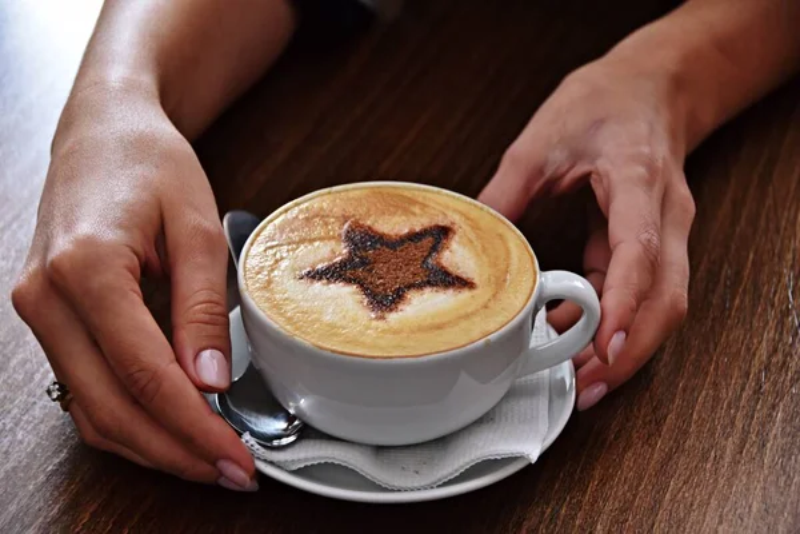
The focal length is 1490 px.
open gripper how much for the white cup, in cm? 11.2 centimetres.
What distance separates the white paper napkin from the camera, in cm? 53.5 centimetres.
